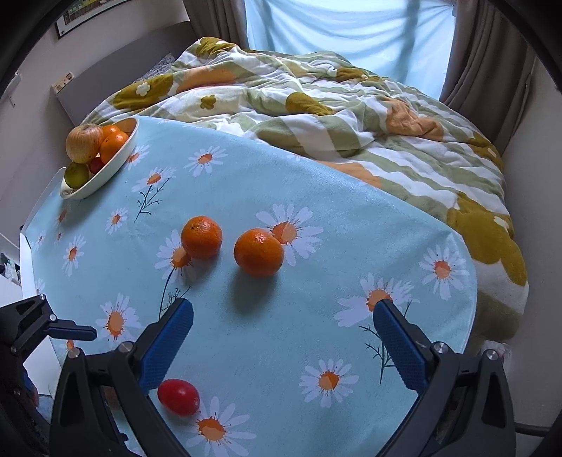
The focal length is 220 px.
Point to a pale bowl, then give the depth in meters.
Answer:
(116, 165), 0.243 meters

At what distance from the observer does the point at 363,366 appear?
0.438ft

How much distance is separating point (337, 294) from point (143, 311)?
0.573 ft

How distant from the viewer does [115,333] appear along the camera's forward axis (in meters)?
0.152

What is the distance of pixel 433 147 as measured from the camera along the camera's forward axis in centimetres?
49.9

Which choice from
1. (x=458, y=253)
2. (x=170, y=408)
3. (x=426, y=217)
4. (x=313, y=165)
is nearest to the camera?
(x=170, y=408)

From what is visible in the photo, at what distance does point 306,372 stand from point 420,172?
1.769ft

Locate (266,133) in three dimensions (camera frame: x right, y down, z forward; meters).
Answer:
(-0.034, -0.233, 0.431)

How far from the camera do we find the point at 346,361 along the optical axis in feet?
0.449

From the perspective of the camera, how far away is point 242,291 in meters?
0.169

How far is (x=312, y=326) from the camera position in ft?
0.499

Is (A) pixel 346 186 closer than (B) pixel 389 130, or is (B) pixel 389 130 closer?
(A) pixel 346 186

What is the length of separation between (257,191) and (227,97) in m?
0.625

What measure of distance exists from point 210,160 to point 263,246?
15.8 cm

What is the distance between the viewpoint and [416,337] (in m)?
0.071

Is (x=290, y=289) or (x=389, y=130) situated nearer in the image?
(x=290, y=289)

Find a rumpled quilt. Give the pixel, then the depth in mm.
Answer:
(351, 116), 486 mm

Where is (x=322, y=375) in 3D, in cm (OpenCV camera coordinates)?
(3.0, 9.9, 13.4)

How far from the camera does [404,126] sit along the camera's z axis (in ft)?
1.710
